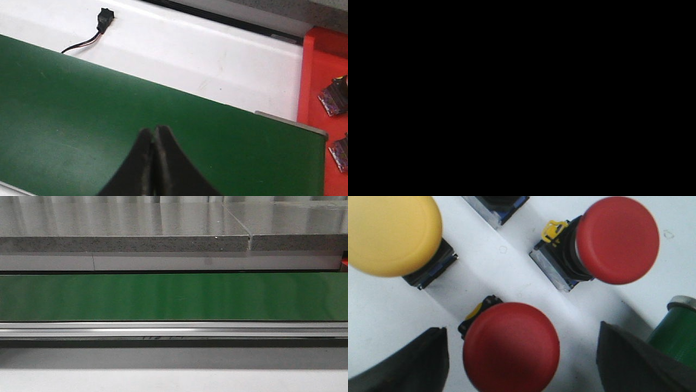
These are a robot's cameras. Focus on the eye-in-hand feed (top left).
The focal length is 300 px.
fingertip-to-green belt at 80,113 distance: 21.1 centimetres
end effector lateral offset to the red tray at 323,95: right 22.5 centimetres
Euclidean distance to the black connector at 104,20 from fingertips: 36.0 centimetres
